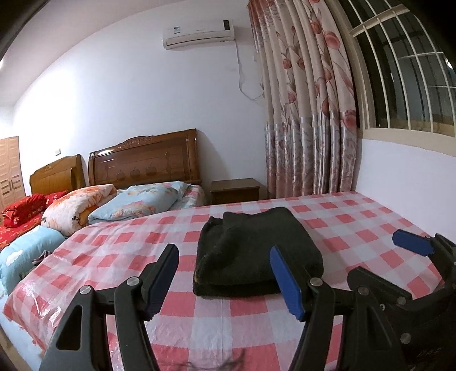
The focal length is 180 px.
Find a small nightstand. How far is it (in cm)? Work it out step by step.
Pixel: (235, 189)
Opposite edges: (211, 193), (258, 188)
Span in pixels = sqrt((258 - 211)**2 + (193 - 188)**2) = 47 px
True span ~ 45.2 cm
Depth = focal length * true span / span in pixels = 180 * 45.2 / 47 = 173.1 cm
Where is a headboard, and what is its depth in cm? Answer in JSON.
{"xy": [165, 157], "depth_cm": 176.3}
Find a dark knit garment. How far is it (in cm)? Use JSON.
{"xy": [233, 266], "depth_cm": 23.2}
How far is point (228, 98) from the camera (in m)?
1.636
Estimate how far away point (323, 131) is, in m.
0.636
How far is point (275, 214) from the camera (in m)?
0.416
